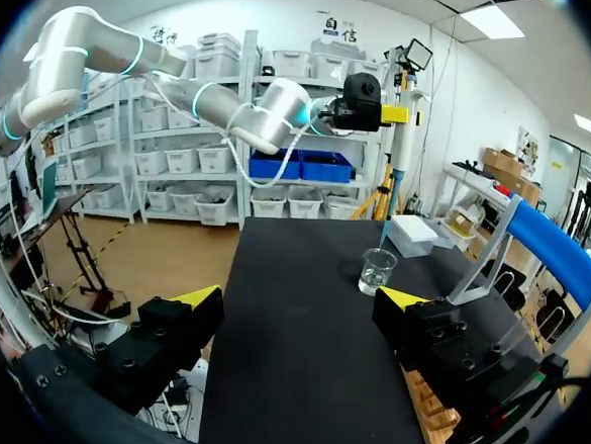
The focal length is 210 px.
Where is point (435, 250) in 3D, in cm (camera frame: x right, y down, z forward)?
(42.8, 9.1, 54.6)

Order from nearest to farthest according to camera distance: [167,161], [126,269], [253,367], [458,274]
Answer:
[253,367], [458,274], [126,269], [167,161]

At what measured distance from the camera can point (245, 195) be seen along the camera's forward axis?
1.837 metres

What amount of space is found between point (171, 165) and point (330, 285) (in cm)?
185.6

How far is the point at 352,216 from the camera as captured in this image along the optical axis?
5.819 feet

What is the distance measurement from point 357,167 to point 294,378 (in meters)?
2.285

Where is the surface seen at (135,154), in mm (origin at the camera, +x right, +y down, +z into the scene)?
(-1547, -632, 1556)

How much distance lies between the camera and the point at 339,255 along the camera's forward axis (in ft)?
1.733

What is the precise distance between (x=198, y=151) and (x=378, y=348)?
1.857m

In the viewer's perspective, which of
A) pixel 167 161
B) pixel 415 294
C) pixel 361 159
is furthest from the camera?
pixel 361 159

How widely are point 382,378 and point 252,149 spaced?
2.072m

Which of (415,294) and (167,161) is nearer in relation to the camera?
(415,294)

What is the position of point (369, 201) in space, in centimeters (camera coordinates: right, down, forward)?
(62.1, -16.8, 172.0)

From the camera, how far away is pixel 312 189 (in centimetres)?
218.7

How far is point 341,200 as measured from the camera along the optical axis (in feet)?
6.611

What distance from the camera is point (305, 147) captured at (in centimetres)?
217.3

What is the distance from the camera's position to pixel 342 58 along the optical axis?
1.303 metres

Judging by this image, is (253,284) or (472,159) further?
(472,159)

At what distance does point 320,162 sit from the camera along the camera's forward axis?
77.72 inches

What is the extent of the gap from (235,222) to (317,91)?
1463 millimetres

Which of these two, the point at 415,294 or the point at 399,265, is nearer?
the point at 415,294

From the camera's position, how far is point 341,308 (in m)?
0.377

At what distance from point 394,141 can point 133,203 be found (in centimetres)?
260.5
